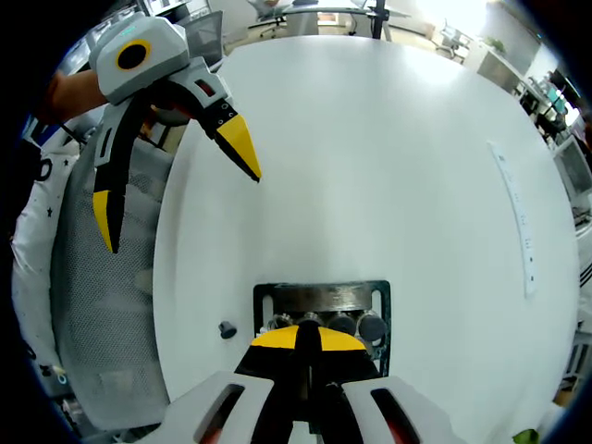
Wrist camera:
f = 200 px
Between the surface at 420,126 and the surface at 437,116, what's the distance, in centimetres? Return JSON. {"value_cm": 6.7}
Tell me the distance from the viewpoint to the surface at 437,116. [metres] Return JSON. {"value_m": 0.243}
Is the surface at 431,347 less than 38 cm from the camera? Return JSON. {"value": true}
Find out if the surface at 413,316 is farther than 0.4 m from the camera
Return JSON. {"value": false}
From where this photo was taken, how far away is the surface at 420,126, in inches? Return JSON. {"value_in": 9.3}
